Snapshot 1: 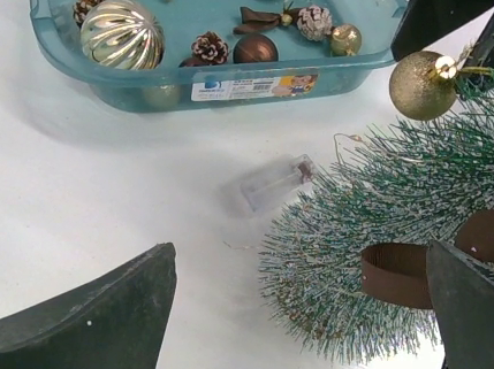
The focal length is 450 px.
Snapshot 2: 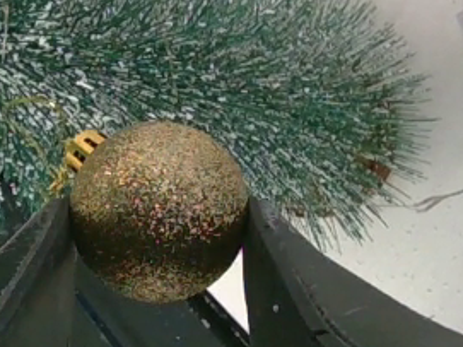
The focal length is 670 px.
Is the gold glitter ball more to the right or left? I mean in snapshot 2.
Left

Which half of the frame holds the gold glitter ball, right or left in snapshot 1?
Right

